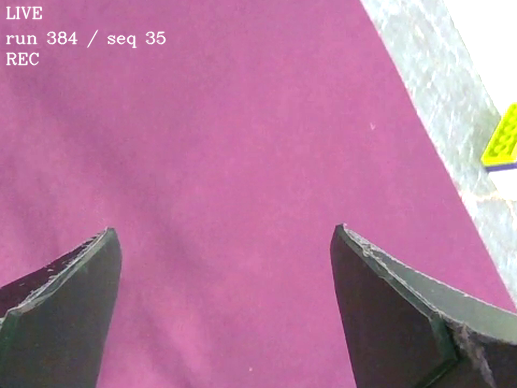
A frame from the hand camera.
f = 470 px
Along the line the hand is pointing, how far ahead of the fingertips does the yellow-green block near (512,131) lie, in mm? 266 mm
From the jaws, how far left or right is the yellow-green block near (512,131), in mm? right: 295 mm
